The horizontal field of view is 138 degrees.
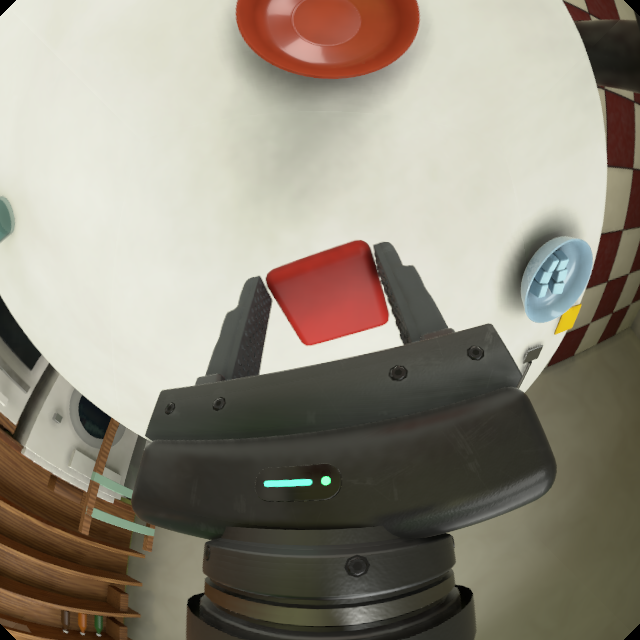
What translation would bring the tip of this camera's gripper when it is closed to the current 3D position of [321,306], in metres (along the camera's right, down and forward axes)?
(0.001, 0.019, 0.010)

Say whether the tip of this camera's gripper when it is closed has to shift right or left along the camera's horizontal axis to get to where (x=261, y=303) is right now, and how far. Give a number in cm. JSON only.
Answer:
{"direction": "left", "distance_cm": 3.2}

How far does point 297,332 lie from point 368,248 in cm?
7.3

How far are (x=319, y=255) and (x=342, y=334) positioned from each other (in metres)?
0.06

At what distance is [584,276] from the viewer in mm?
266

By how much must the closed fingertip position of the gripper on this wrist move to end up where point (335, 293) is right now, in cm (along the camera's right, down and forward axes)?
(0.9, 1.1, 0.3)

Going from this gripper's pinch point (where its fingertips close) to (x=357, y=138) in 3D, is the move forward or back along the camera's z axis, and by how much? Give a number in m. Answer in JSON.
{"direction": "forward", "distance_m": 0.059}

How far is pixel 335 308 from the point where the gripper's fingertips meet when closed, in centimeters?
2.5

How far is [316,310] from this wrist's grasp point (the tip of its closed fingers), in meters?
0.02

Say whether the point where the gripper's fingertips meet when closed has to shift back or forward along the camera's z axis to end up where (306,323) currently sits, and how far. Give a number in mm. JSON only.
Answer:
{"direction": "forward", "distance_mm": 19}

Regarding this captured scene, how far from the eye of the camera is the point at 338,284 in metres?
0.15

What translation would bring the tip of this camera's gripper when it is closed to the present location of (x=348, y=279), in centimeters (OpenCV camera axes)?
(1.6, 0.4, -0.3)

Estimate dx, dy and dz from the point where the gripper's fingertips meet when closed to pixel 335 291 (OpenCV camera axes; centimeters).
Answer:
(0.9, 1.0, 0.2)

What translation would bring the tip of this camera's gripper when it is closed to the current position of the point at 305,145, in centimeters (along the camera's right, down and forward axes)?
(-1.4, -14.0, 6.4)

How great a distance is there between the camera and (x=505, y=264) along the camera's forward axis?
0.997 feet

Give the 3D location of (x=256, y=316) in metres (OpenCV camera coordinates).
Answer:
(-0.032, -0.002, 0.132)

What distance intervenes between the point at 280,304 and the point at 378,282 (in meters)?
0.06

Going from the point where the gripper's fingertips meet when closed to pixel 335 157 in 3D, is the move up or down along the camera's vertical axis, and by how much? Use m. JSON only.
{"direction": "up", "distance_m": 0.131}

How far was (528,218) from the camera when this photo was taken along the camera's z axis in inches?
10.06

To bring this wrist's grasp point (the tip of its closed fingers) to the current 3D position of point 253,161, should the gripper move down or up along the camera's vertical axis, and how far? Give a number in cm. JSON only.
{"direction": "up", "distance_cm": 12.9}
